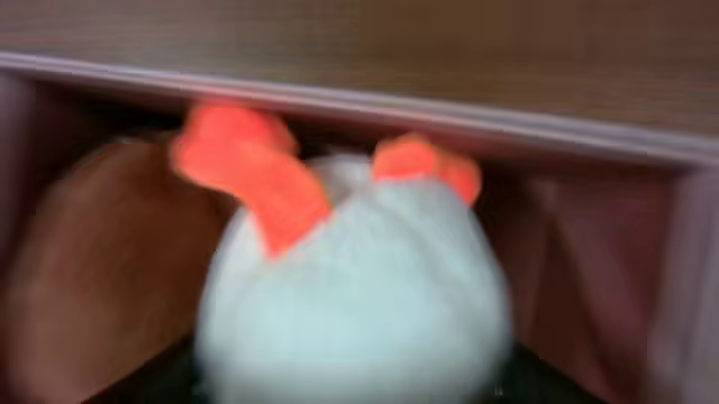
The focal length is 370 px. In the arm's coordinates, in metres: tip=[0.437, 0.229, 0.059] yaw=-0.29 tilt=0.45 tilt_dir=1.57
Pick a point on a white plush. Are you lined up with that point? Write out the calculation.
White plush: pixel (354, 293)
Going straight down, the gripper lands at: (355, 334)
Error right in the picture ≈ 0.003 m
Error up in the picture ≈ 0.015 m
Picture right, in the arm's axes = (cos(yaw), sin(yaw)) = (cos(-0.29), sin(-0.29)) = (0.958, -0.286)
Picture up, in the arm's axes = (-sin(yaw), cos(yaw)) = (0.286, 0.958)
Move = error right × picture right + error up × picture up = 0.003 × (0.958, -0.286) + 0.015 × (0.286, 0.958) = (0.007, 0.014) m
New position = tip + move = (0.437, 0.229) + (0.007, 0.014) = (0.444, 0.243) m
Length of the move = √(0.007² + 0.014²) = 0.016 m
Lined up (within 0.02 m)? 0.016 < 0.02, so yes
